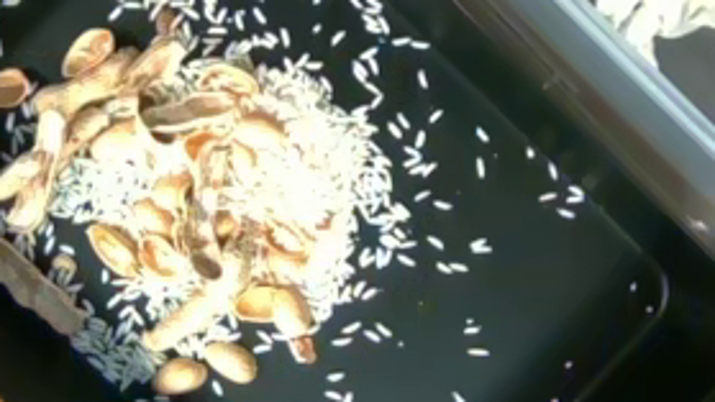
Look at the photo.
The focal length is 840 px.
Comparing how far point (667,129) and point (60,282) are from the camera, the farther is point (60,282).
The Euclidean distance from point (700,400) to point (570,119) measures 10.3cm.
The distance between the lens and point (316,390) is 30.9cm.
